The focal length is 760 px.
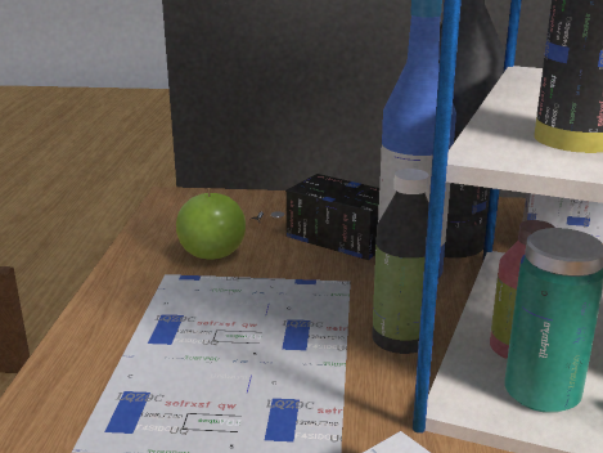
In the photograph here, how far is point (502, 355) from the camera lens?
0.687 m

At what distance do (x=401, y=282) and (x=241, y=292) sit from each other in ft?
0.688

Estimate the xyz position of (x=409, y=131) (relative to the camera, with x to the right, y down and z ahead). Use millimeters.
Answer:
(110, -96, 769)

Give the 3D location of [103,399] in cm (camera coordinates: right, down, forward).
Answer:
(-17.0, 14.9, 65.3)

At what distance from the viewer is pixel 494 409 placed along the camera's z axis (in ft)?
2.027

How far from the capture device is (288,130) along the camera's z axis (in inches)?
48.85

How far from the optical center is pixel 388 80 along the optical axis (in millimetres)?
1193

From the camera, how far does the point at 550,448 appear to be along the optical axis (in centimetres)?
57.6

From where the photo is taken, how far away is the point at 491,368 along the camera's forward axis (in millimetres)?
671

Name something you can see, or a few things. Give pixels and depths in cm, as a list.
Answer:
- box (333, 215): 89.8 cm
- bottle (595, 25): 50.6 cm

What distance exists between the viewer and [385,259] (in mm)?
686

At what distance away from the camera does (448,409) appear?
61.8cm

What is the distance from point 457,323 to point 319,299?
0.147 meters
